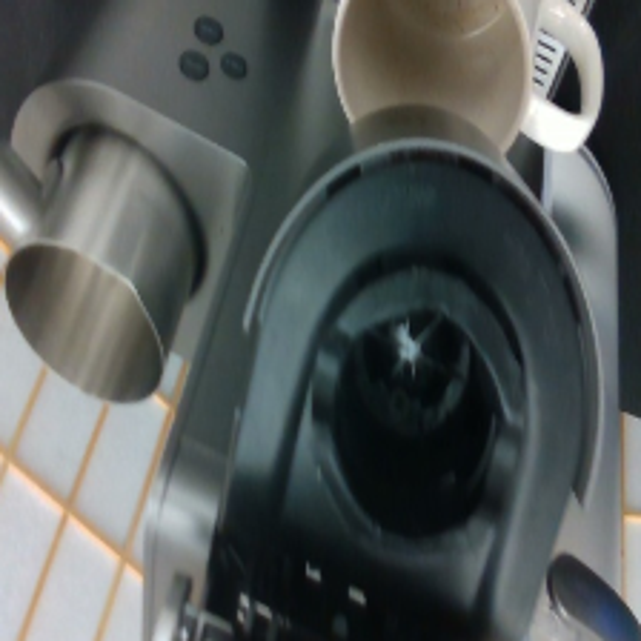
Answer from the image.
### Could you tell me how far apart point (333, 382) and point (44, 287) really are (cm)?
Roughly 25.3 centimetres

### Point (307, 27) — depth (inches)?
Roughly 16.6 inches

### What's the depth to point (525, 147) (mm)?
Roughly 416 millimetres

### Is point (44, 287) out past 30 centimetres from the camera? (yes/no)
Yes

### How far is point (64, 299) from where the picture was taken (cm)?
Roughly 40.3 centimetres

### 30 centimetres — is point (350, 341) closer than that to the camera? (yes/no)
Yes

